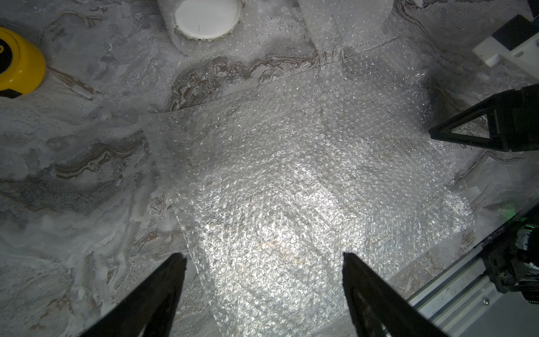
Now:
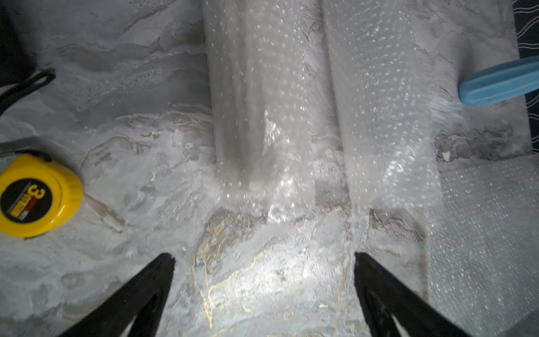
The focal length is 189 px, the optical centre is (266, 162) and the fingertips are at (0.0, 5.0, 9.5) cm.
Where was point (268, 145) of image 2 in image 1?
out of view
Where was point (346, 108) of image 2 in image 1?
out of view
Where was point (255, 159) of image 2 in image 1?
out of view
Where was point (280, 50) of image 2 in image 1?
out of view
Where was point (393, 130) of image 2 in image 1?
out of view
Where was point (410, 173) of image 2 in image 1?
out of view
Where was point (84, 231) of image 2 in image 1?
[57, 101]
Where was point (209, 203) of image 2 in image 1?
[170, 68]
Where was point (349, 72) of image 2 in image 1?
out of view
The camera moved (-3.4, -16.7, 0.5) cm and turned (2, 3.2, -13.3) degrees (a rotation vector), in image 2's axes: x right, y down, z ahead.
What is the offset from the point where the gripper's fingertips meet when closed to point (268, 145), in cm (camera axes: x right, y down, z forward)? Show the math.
Match in image 1: out of view, so can't triangulate
Depth by eye ≈ 14.9 cm
Right of the camera = (x - centre x) * depth / focal length = (268 - 266) * 14.9 / 189 = 0.2 cm
Down from the camera = (y - centre y) * depth / focal length = (145 - 162) * 14.9 / 189 = -1.3 cm
From the fingertips = (right, down, depth) - fingertips = (0.2, -1.3, 14.9) - (0.0, 5.0, 9.5) = (0.2, -6.3, 5.4) cm
Would the fingertips close on that exact spot? no
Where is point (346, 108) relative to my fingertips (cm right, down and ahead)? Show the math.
Match in image 1: out of view, so can't triangulate
Depth by eye ≈ 23.7 cm
Right of the camera ≈ 10.0 cm
Down from the camera ≈ -6.3 cm
From the fingertips = (right, down, depth) - fingertips = (10.0, -6.3, 23.7) - (0.0, 5.0, 9.5) = (10.0, -11.3, 14.2) cm
Would the fingertips close on that exact spot? no
